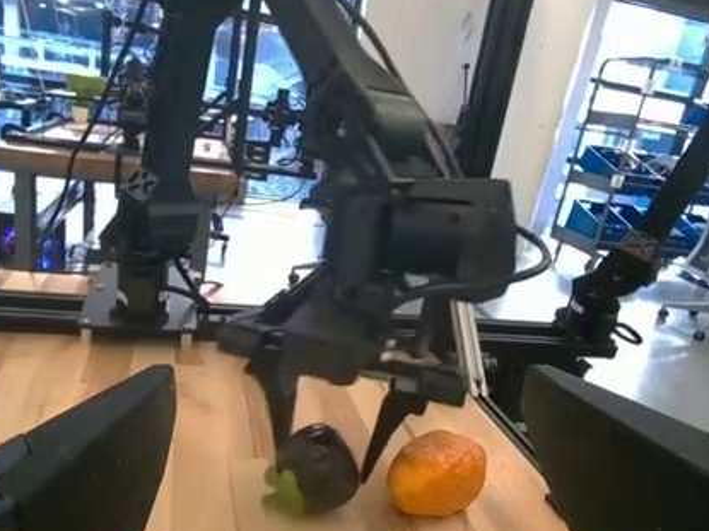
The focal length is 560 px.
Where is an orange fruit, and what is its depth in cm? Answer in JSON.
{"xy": [438, 473], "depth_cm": 39.8}
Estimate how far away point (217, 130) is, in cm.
227.9
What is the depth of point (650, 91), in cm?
434.5
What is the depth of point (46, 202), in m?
2.001
